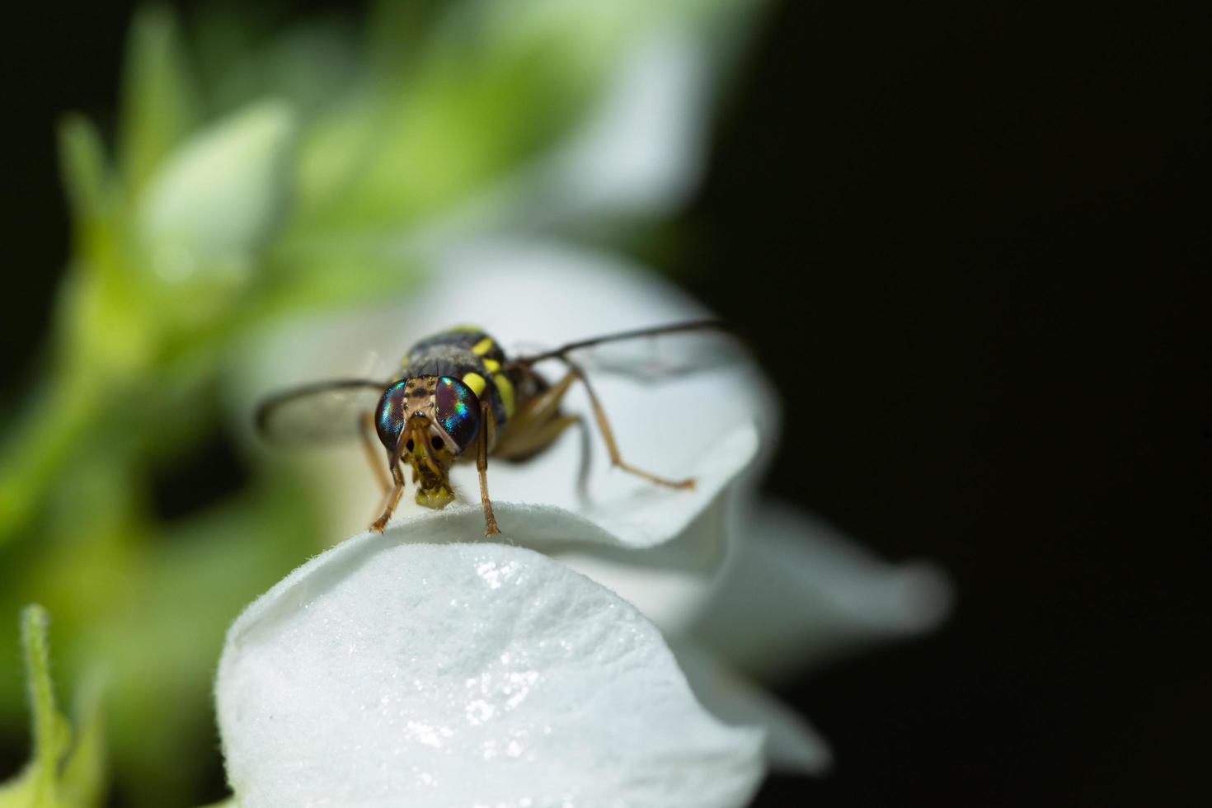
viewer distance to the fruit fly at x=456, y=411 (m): 0.065
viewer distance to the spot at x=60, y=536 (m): 0.087
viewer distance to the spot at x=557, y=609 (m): 0.059
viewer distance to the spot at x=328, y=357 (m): 0.091
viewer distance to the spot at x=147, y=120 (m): 0.085
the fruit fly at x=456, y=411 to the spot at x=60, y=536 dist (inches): 1.0
